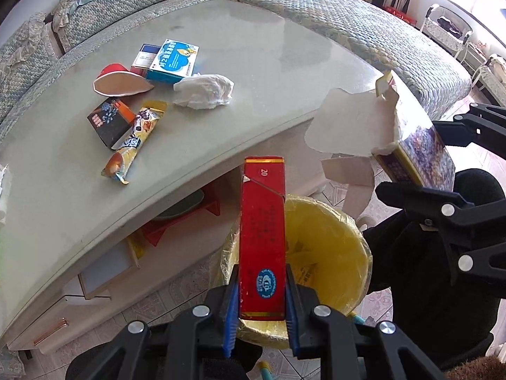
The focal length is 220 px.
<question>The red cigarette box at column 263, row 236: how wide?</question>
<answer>0.9in.</answer>
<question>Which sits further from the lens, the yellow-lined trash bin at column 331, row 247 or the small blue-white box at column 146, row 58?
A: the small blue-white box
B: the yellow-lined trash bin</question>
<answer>B</answer>
